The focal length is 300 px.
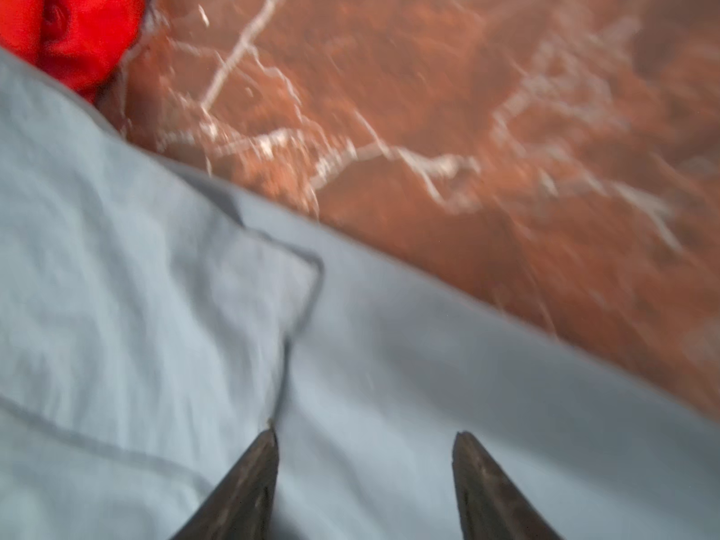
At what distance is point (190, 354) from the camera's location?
0.534 ft

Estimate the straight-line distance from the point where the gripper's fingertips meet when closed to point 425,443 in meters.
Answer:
0.051

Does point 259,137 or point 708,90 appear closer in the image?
point 708,90

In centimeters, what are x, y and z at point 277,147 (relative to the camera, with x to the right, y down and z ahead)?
(-4.5, -6.2, 16.6)

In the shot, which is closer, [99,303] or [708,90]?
[708,90]

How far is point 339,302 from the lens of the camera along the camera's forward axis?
0.148m

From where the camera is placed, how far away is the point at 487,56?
5.45 inches

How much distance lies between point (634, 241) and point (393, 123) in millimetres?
111

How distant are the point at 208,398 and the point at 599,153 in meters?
0.209

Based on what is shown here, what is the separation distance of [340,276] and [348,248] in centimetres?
1.3

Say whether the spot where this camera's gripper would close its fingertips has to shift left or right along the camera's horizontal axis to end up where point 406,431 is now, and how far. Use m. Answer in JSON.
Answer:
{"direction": "right", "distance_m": 0.021}

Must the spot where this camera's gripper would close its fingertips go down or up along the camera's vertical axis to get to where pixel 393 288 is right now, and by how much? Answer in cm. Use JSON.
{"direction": "up", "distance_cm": 4.3}

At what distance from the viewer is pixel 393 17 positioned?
0.503 ft

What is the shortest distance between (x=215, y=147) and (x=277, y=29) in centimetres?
7.1

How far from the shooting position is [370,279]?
0.474ft

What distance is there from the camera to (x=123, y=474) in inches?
6.42

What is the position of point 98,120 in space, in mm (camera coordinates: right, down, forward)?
(-145, -78, 170)

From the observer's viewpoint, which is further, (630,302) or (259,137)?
(259,137)

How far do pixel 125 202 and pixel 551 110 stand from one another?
22.5cm

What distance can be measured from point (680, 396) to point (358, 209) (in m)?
0.142

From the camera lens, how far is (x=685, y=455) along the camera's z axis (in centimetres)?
10.7

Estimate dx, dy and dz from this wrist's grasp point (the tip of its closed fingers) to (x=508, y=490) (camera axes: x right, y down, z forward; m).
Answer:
(0.034, -0.005, -0.027)

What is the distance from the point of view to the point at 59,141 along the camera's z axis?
171mm

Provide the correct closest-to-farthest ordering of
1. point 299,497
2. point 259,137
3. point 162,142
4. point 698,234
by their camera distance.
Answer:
point 698,234
point 299,497
point 259,137
point 162,142

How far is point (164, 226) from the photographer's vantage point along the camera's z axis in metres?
0.171

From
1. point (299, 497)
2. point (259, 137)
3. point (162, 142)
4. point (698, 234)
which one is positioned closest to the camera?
point (698, 234)

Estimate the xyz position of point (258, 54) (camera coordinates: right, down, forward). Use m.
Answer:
(-0.058, -0.116, 0.175)
